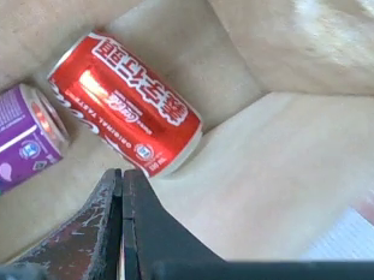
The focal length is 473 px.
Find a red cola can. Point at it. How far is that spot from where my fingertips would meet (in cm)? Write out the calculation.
Where the fingertips would meet: pixel (124, 171), depth ≈ 14.9 cm
Red cola can: pixel (125, 105), depth ≈ 33.0 cm
Forward = object depth - fingertip depth = 33.0 - 14.9 = 18.1 cm
Right of the fingertips ≈ -0.3 cm
Down from the fingertips ≈ -2.2 cm
Distance = √(forward² + right² + down²) = √(18.1² + (-0.3)² + (-2.2)²) = 18.2 cm
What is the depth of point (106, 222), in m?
0.098
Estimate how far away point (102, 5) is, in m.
0.328
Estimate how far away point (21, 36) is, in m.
0.297
